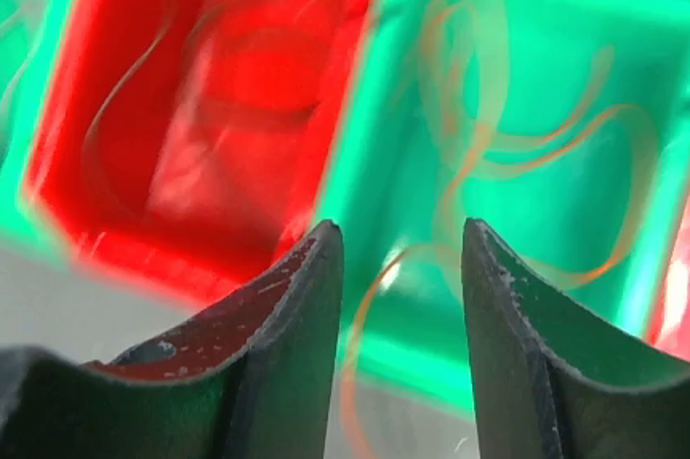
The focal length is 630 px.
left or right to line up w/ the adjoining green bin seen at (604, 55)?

right

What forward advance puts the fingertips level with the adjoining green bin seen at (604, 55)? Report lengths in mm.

136 mm

